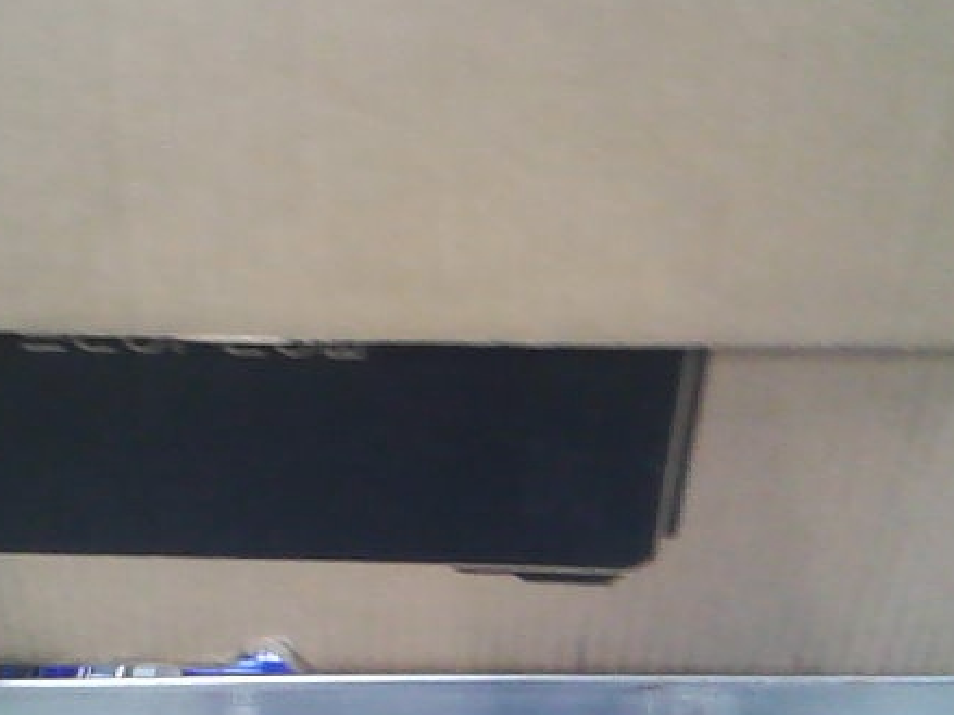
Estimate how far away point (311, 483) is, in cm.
28.3
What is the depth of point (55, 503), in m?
0.29
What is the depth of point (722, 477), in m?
0.28
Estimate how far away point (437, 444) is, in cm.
27.7
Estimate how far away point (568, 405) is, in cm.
26.9
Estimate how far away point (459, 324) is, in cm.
24.3
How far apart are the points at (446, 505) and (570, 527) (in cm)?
3.4
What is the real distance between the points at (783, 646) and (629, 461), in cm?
8.0
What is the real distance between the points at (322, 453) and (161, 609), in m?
0.07
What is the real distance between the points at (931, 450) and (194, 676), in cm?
21.2
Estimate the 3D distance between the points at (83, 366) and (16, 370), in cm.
1.8
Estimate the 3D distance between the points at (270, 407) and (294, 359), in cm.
1.5
